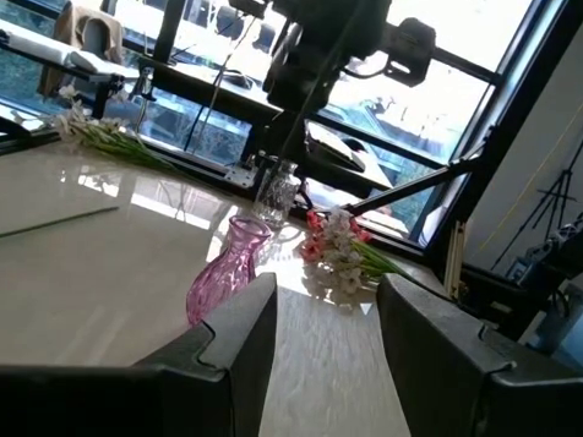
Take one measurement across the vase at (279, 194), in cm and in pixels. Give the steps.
True size: about 6.3 cm
Edges: (261, 187), (293, 200)
Apparent size = sqrt((293 - 261)^2 + (200 - 187)^2) = 35 px
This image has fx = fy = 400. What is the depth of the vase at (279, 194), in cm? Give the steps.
Depth = focal length * true size / apparent size = 400 * 6.3 / 35 = 72.0 cm
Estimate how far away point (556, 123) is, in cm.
323.3
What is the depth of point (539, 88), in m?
0.69
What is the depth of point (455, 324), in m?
0.07
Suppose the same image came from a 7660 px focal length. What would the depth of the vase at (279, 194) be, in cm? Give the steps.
Depth = focal length * true size / apparent size = 7660 * 6.3 / 35 = 1378.8 cm
